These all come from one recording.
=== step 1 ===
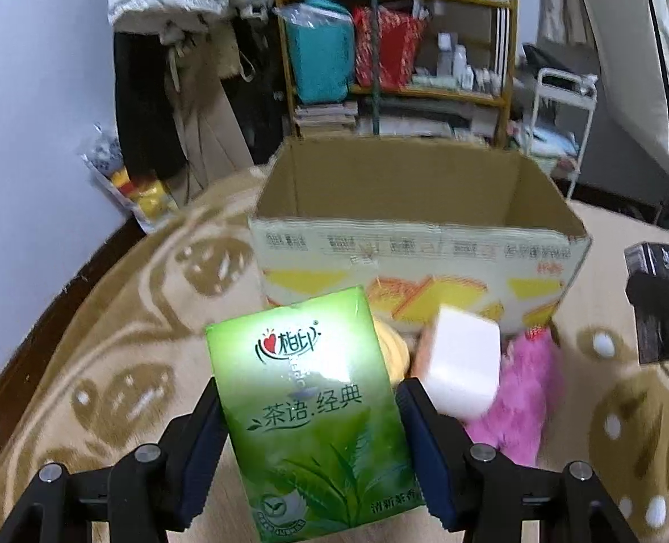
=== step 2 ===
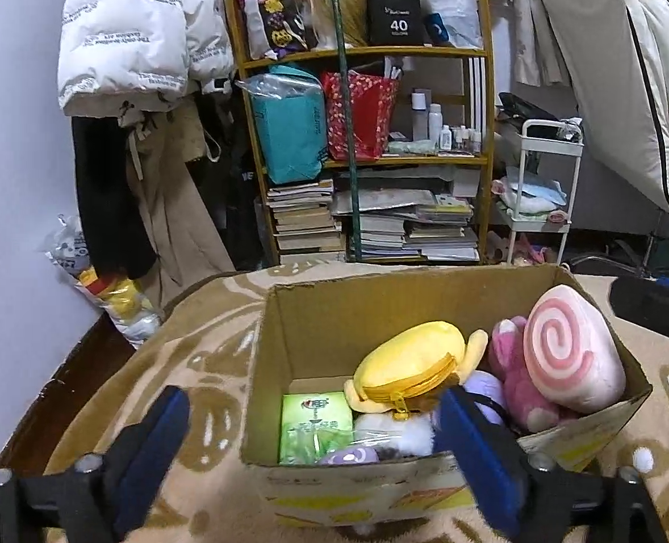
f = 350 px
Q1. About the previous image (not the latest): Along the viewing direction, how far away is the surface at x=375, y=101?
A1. ~35.2 inches

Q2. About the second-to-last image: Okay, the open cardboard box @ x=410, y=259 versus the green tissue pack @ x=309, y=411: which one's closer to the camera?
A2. the green tissue pack

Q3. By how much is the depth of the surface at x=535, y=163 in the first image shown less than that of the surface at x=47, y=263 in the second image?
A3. 19.3 inches

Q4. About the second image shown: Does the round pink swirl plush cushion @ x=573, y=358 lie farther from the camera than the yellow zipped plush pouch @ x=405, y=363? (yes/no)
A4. no

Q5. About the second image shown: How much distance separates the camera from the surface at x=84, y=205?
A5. ~28.8 inches

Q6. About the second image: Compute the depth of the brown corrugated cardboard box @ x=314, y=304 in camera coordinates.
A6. ~10.2 inches

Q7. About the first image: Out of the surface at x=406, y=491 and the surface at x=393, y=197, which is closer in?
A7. the surface at x=406, y=491

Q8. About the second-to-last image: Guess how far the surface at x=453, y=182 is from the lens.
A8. ~13.1 inches

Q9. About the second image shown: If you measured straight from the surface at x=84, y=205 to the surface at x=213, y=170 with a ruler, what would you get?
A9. ~16.2 inches

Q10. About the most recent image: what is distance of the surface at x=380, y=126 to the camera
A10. ~35.5 inches

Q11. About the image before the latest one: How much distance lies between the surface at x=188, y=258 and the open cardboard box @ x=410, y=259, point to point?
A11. ~10.8 inches

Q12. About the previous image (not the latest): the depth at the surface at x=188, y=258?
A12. ~15.3 inches

